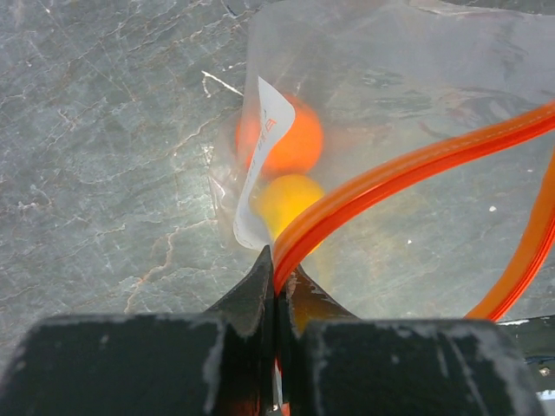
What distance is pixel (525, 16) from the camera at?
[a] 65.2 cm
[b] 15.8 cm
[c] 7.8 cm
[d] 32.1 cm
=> d
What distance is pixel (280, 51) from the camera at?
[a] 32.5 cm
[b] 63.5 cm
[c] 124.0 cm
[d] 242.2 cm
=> a
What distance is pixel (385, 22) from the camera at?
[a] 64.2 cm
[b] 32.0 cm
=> b
